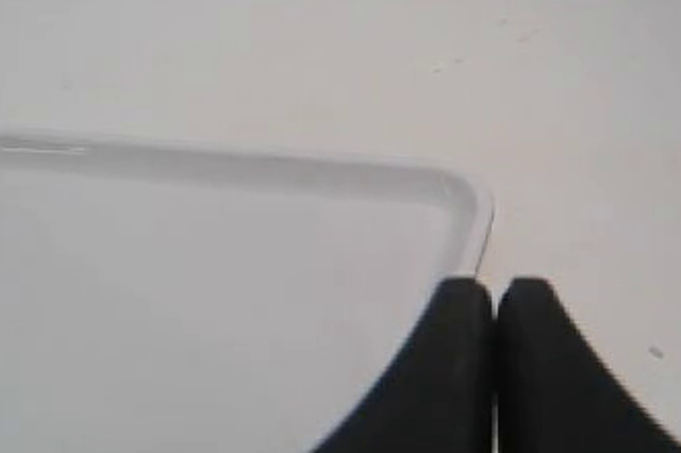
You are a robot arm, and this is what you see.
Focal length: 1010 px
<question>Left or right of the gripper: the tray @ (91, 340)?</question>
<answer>left</answer>
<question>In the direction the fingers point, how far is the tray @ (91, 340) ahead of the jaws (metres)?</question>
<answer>0.219 metres</answer>
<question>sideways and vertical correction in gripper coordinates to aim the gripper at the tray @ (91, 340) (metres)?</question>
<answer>0.139 metres left, 0.127 metres down</answer>
